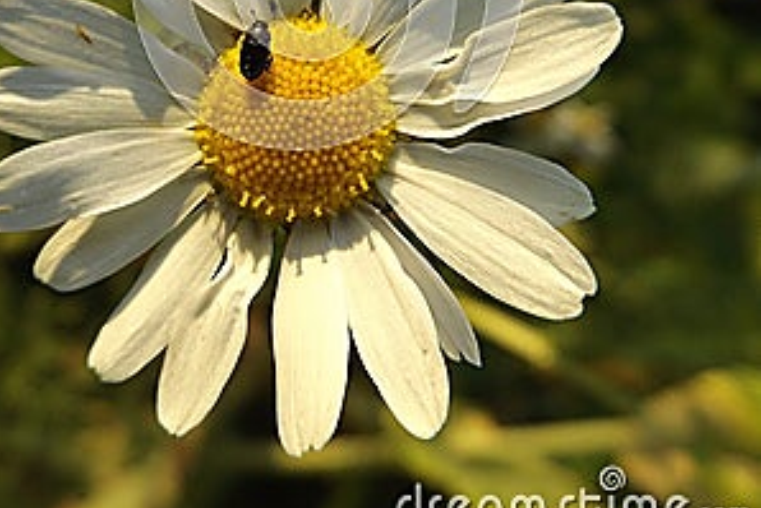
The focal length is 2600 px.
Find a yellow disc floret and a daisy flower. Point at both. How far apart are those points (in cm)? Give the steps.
Yellow disc floret: at (297, 123), depth ~ 15.3 cm
Daisy flower: at (297, 121), depth ~ 15.3 cm
Gap across the image ~ 0.0 cm
Depth gap = 15.3 - 15.3 = 0.0 cm
Total distance = sqrt(gap across the image**2 + depth gap**2) = sqrt(0.0**2 + 0.0**2) = 0.0 cm
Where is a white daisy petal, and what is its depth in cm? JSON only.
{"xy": [391, 325], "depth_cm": 14.8}
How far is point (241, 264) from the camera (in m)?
0.151
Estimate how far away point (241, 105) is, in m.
0.153
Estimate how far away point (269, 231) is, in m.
0.153
